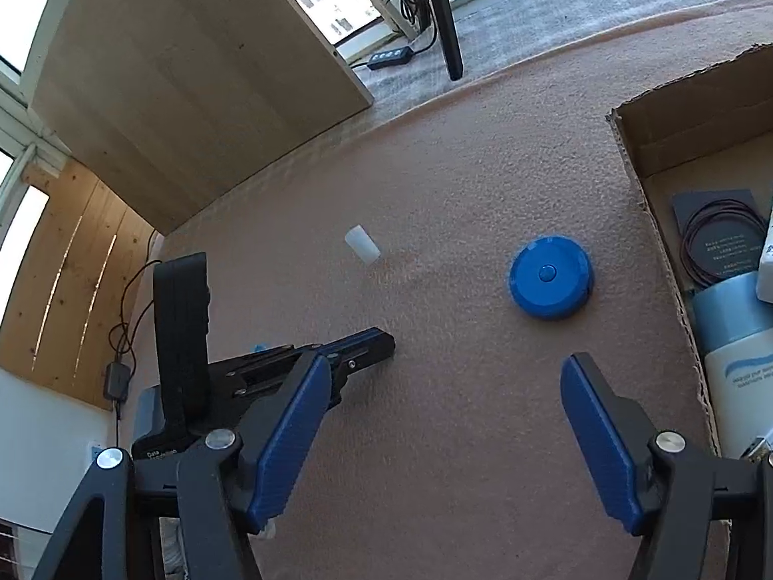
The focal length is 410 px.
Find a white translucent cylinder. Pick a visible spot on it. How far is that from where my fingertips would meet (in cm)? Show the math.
Where the fingertips would meet: at (447, 364), depth ~ 12.9 cm
White translucent cylinder: at (362, 243), depth ~ 32.4 cm
Forward = object depth - fingertip depth = 32.4 - 12.9 = 19.5 cm
Right of the fingertips ~ -6.6 cm
Down from the fingertips ~ -4.2 cm
Distance = sqrt(forward**2 + right**2 + down**2) = sqrt(19.5**2 + (-6.6)**2 + (-4.2)**2) = 21.0 cm
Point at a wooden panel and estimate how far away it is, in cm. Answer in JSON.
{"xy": [189, 56], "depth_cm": 39.1}
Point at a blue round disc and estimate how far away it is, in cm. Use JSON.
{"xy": [550, 277], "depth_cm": 22.9}
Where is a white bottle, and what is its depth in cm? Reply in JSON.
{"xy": [758, 388], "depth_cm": 12.7}
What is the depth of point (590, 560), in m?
0.16
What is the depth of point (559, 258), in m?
0.23
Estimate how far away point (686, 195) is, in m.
0.20
